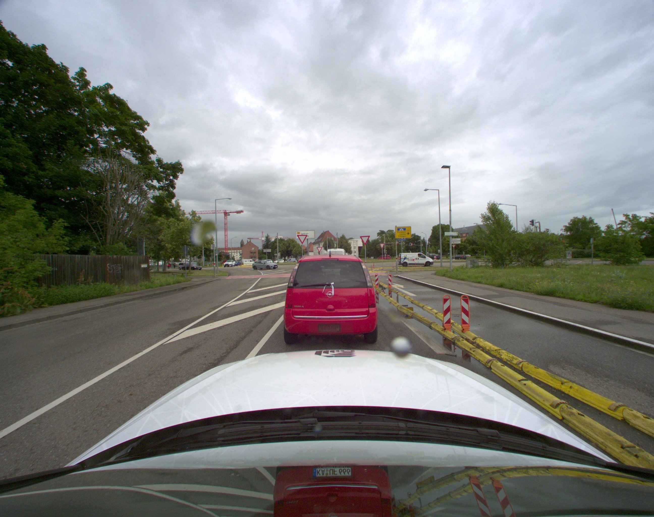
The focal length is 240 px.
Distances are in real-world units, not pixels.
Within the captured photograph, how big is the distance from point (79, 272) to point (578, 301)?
19434mm

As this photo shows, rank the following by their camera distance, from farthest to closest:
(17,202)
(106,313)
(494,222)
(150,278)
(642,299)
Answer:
1. (494,222)
2. (150,278)
3. (17,202)
4. (106,313)
5. (642,299)

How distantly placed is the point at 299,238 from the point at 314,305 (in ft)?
50.9

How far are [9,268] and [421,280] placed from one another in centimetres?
1771

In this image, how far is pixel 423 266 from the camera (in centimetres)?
3056

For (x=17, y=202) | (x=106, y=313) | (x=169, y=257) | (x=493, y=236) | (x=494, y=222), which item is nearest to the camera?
(x=106, y=313)

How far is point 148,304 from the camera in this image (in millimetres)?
9662

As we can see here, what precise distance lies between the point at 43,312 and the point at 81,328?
3.96 m

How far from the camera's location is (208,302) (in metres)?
9.51

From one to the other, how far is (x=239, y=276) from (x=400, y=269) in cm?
1740

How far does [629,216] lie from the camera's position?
4504 cm

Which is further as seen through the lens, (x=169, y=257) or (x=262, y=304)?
(x=169, y=257)

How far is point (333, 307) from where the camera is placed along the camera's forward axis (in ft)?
13.0

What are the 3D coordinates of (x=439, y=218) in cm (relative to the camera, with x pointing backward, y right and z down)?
(-3015, 1334, -472)

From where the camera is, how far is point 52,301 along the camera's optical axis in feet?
31.3

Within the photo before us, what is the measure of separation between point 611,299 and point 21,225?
19634 mm

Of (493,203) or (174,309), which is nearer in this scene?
(174,309)

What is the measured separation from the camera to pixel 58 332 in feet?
19.5

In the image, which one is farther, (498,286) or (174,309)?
(498,286)

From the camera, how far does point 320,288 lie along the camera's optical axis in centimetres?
406

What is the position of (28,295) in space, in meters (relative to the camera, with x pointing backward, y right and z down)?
(-7.97, -9.87, 1.23)

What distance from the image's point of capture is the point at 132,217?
48.0ft

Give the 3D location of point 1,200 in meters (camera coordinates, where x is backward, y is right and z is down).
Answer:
(-10.10, -13.63, -2.30)
